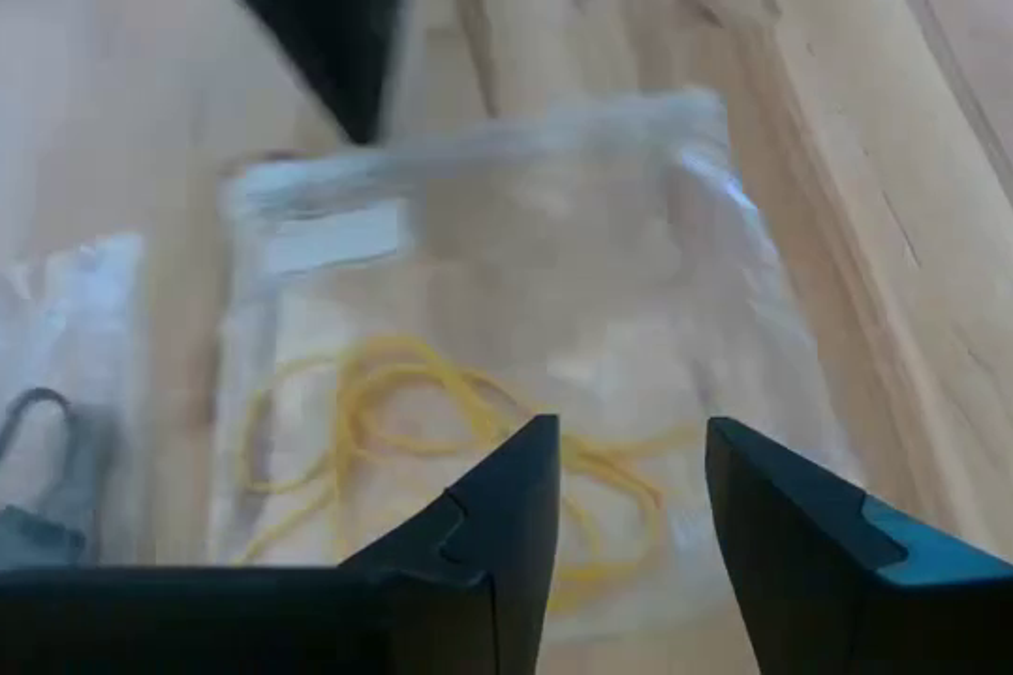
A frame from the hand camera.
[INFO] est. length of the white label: 4.4 cm.
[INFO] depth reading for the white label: 18.9 cm.
